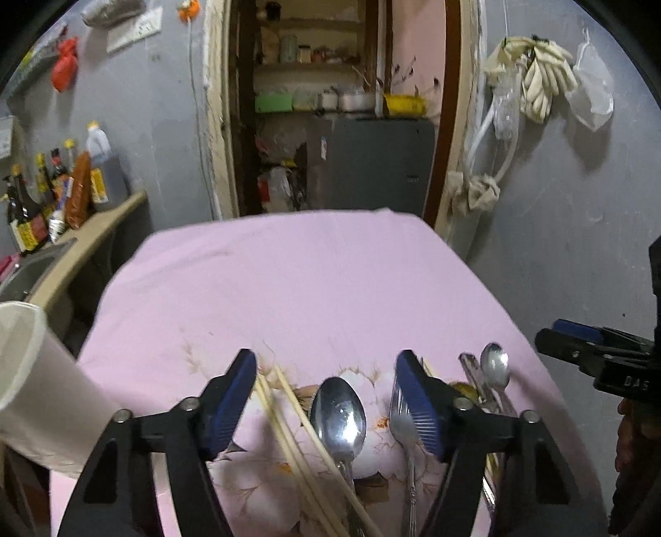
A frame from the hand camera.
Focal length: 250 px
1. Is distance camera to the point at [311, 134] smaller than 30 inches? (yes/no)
No.
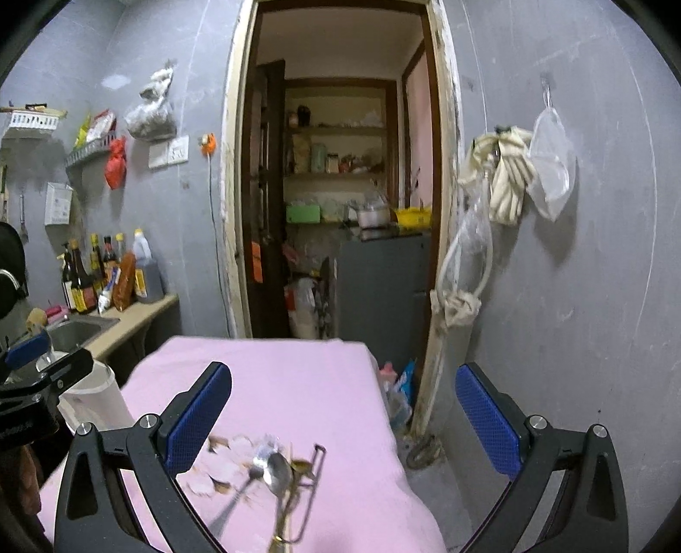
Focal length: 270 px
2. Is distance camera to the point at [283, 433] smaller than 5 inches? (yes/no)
No.
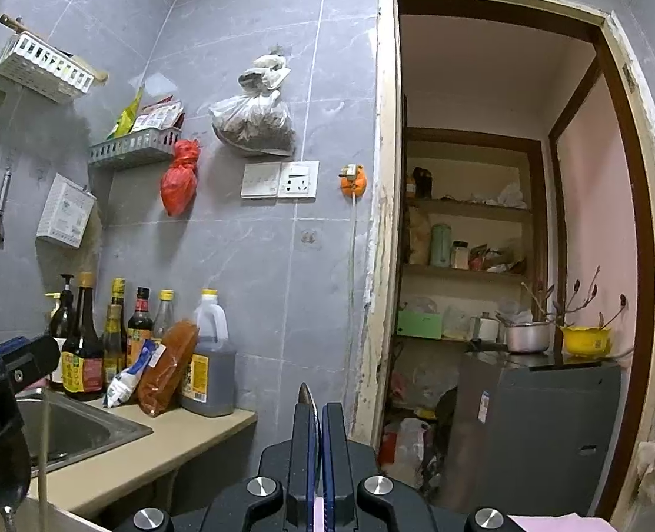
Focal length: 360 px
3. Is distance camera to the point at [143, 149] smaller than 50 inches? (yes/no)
Yes.
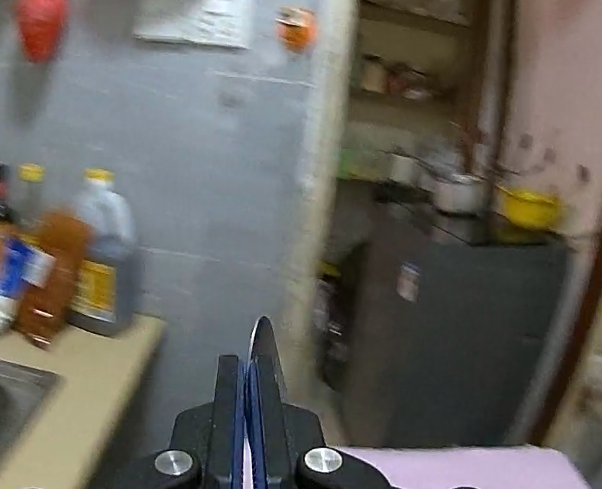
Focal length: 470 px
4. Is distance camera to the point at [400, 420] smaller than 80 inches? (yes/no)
Yes.
